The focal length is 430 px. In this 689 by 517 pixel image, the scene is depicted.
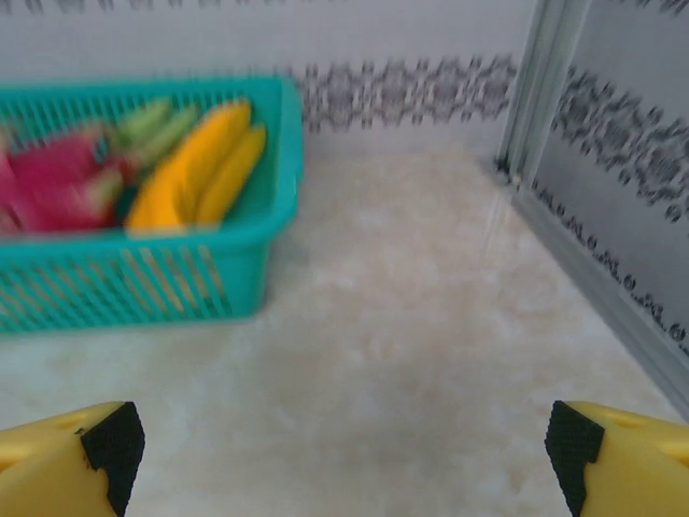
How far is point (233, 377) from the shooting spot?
0.911 ft

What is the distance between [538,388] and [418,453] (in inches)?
3.63

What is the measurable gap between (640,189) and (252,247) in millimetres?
337

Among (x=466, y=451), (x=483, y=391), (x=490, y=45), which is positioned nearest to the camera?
(x=466, y=451)

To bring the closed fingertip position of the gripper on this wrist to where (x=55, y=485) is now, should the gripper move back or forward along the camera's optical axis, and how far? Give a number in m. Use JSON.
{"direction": "back", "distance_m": 0.025}

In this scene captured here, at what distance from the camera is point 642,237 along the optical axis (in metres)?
0.368

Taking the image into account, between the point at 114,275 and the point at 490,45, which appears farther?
the point at 490,45

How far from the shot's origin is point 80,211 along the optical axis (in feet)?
1.006

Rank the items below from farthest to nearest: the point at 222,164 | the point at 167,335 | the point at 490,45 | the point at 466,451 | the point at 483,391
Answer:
the point at 490,45
the point at 222,164
the point at 167,335
the point at 483,391
the point at 466,451

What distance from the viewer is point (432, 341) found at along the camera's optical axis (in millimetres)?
298

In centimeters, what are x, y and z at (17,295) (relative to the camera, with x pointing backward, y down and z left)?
(-25.9, 2.0, 20.2)

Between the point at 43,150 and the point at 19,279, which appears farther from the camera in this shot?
the point at 43,150

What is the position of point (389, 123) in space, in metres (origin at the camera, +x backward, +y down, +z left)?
(-0.488, -0.161, -0.051)

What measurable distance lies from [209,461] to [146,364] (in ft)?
0.286

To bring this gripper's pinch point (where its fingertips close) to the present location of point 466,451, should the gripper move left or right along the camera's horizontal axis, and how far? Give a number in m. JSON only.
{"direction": "right", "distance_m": 0.069}

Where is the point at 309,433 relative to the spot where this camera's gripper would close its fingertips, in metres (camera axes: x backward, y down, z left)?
(-0.155, 0.065, 0.021)

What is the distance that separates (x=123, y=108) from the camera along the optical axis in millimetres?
408

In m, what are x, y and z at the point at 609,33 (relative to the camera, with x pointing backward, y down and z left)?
(-0.379, -0.207, -0.240)

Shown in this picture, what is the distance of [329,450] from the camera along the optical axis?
0.240 metres

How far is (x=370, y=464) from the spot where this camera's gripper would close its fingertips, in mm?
161

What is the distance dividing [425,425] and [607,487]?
185mm

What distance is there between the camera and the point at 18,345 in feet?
0.982

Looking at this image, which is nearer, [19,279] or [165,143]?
[19,279]

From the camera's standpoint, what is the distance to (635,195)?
0.370 m

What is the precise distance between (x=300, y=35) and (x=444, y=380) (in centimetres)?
35.0

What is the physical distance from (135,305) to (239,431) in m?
0.111

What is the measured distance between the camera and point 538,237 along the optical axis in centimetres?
38.5
